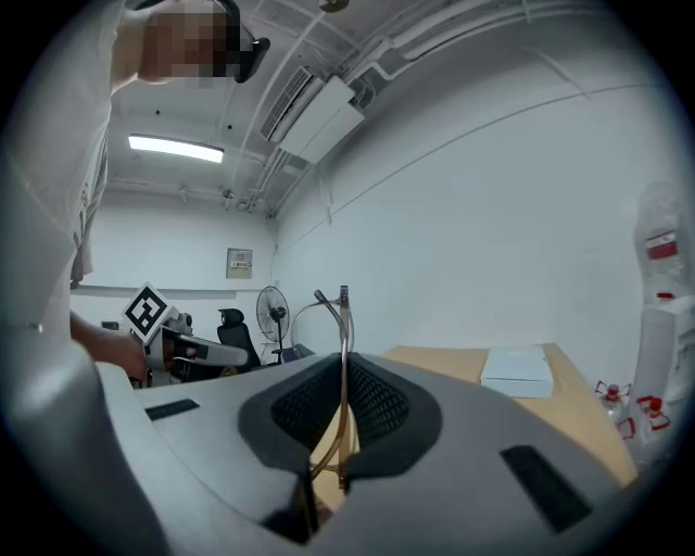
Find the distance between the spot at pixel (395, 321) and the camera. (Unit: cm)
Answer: 117.5cm, roughly.
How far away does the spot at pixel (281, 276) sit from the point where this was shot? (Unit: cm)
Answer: Maybe 280.3cm.
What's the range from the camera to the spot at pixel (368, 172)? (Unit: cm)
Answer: I'd estimate 144.6cm.
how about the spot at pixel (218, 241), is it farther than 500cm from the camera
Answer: No.
